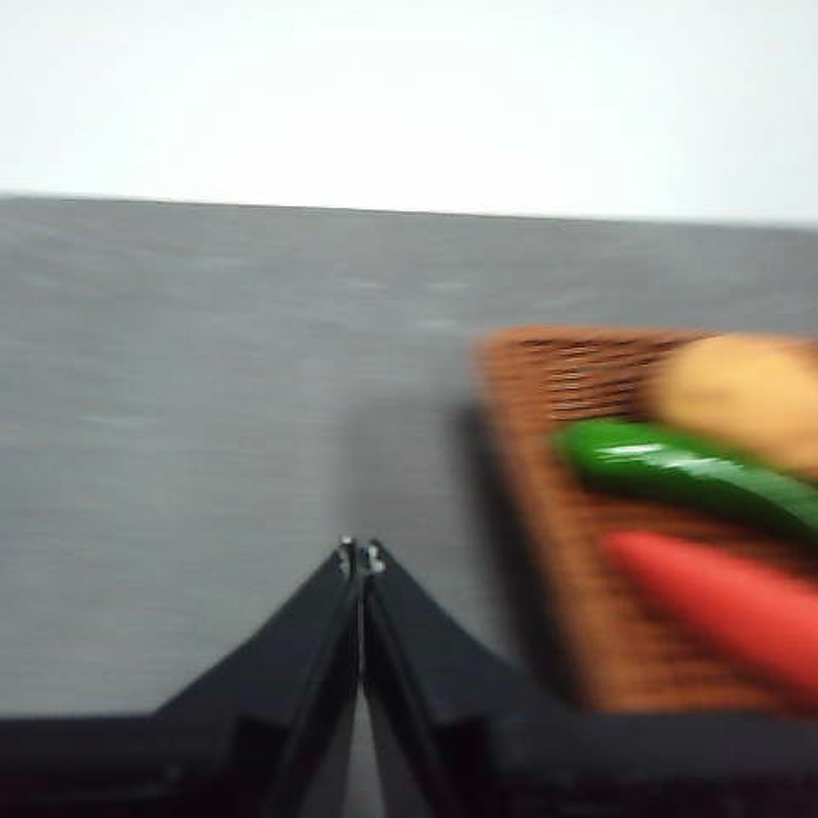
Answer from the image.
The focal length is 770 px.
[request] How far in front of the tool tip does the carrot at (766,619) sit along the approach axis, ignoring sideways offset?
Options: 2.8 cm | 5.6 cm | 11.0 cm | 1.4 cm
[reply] 11.0 cm
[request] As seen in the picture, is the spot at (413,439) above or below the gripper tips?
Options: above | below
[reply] above
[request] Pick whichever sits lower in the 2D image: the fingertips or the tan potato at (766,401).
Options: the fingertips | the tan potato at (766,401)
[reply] the fingertips
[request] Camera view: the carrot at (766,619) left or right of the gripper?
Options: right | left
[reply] right
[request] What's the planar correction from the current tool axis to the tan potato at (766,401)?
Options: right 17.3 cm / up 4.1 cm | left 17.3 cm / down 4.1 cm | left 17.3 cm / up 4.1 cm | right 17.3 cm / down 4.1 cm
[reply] right 17.3 cm / down 4.1 cm
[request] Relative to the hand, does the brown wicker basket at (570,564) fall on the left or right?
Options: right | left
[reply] right
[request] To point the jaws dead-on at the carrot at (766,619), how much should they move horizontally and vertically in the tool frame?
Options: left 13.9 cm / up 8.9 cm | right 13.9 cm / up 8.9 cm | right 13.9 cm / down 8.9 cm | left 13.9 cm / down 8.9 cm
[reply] right 13.9 cm / down 8.9 cm
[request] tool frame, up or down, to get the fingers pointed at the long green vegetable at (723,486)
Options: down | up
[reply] down
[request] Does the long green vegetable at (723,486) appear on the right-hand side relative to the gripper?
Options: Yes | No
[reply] Yes
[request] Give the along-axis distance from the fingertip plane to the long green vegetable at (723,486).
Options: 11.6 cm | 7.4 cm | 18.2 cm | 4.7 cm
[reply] 18.2 cm
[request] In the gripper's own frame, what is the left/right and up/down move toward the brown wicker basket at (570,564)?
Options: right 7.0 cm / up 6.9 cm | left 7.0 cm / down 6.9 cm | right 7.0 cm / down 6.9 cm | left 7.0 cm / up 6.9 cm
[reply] right 7.0 cm / down 6.9 cm
